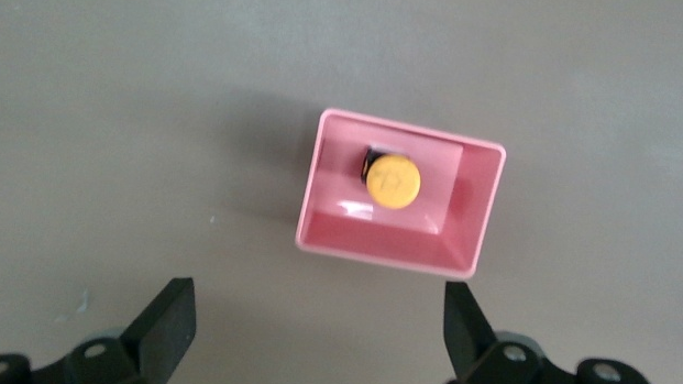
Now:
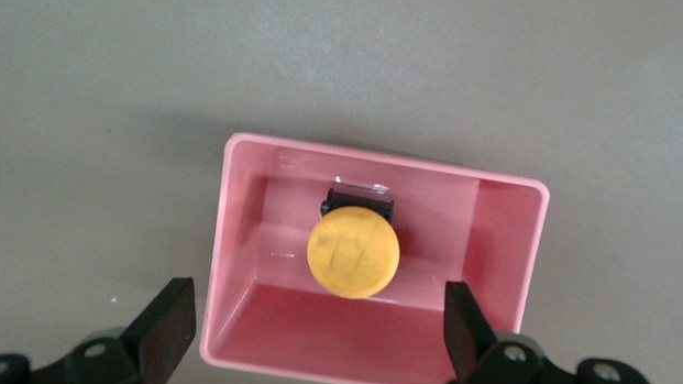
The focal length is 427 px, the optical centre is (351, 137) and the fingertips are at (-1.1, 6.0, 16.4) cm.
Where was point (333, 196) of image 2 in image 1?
[372, 152]
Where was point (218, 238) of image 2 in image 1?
[312, 170]
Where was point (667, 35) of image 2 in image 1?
[587, 60]
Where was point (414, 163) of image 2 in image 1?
[429, 131]
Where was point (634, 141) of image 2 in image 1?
[562, 127]
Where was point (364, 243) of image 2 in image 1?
[401, 175]
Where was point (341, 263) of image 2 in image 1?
[387, 187]
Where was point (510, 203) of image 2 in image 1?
[481, 160]
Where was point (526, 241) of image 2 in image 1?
[489, 185]
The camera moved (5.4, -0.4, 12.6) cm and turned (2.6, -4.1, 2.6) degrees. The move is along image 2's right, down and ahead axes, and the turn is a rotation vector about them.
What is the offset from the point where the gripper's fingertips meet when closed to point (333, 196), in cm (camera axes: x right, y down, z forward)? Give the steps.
In image 1: (372, 152)
Lens distortion: small
Without the rotation = (372, 152) rotated by (-2.6, 4.1, -2.6) degrees = (404, 170)
Parallax in x = 404 - 333 = 71 px
Pixels from centre = 404 - 351 = 53 px
Depth = (focal length * move right - pixels from centre * move ahead) / parallax = (427 * 5.4 - 53 * 12.6) / 71 = (2305.8 - 667.8) / 71 = 1638 / 71 = 23.1 cm
Right of the camera = (x - centre x) * depth / focal length = (333 - 351) * 23.1 / 427 = -1.0 cm
Down from the camera = (y - centre y) * depth / focal length = (196 - 137) * 23.1 / 427 = 3.2 cm
From the fingertips = (right, down, depth) - fingertips = (-1.0, 3.2, 23.1) - (-1.1, 6.0, 16.4) = (0.1, -2.8, 6.7) cm
Between the fingers? no
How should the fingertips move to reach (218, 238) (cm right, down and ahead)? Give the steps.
In image 1: (312, 170)
Lens distortion: small
Without the rotation = (312, 170) rotated by (-2.6, 4.1, -2.6) degrees = (345, 190)
Parallax in x = 345 - 218 = 127 px
Pixels from centre = 345 - 351 = -6 px
Depth = (focal length * move right - pixels from centre * move ahead) / parallax = (427 * 5.4 - (-6) * 12.6) / 127 = (2305.8 - (-75.6)) / 127 = 2381.4 / 127 = 18.8 cm
Right of the camera = (x - centre x) * depth / focal length = (218 - 351) * 18.8 / 427 = -5.9 cm
Down from the camera = (y - centre y) * depth / focal length = (238 - 137) * 18.8 / 427 = 4.4 cm
From the fingertips = (right, down, depth) - fingertips = (-5.9, 4.4, 18.8) - (-1.1, 6.0, 16.4) = (-4.8, -1.6, 2.4) cm
Between the fingers? no
